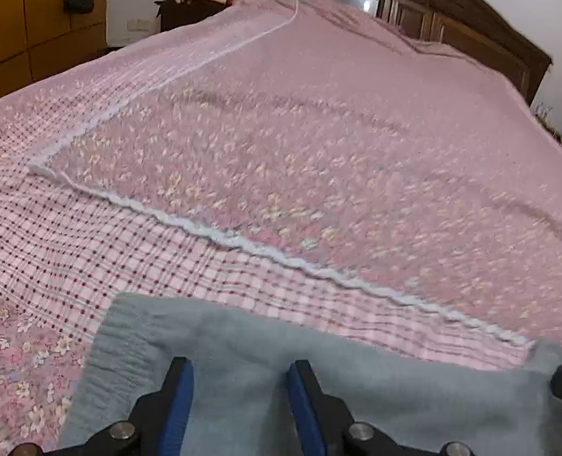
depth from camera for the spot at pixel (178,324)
12.1 centimeters

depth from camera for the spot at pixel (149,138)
23.9 centimeters

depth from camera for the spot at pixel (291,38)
76.4 centimeters

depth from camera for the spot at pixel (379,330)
15.5 centimeters

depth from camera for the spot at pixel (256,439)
10.1 centimeters

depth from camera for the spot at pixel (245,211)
19.6 centimeters

